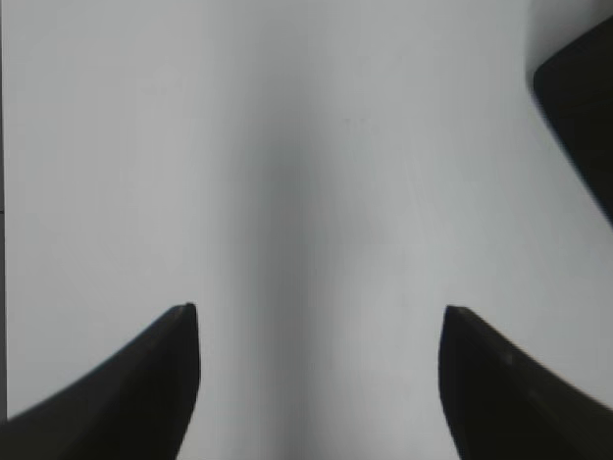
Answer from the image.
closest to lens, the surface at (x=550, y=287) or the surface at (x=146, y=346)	surface at (x=146, y=346)
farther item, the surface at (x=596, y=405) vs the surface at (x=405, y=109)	surface at (x=405, y=109)
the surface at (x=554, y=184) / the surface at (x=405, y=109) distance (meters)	0.112
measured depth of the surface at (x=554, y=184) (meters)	0.324
